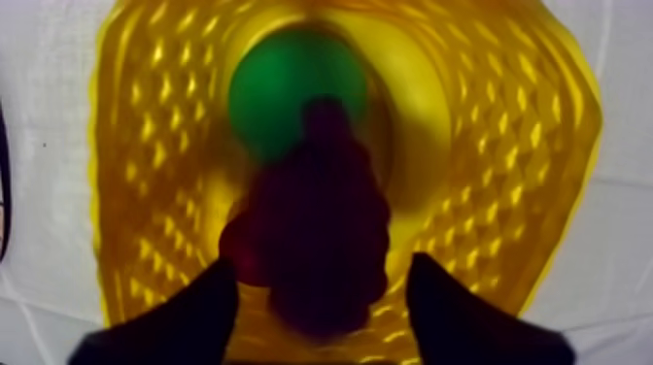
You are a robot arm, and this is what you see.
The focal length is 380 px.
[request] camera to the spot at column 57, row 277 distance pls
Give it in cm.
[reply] The camera is 23.8 cm from the spot at column 57, row 277.
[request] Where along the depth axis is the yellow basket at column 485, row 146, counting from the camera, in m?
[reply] Roughly 0.174 m.
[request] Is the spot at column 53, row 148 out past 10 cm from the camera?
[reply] Yep.
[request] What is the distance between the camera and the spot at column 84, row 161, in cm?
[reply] Roughly 20.6 cm from the viewpoint.
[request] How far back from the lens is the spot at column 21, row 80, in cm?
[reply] Around 18.1 cm.
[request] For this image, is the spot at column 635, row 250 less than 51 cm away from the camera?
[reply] Yep.
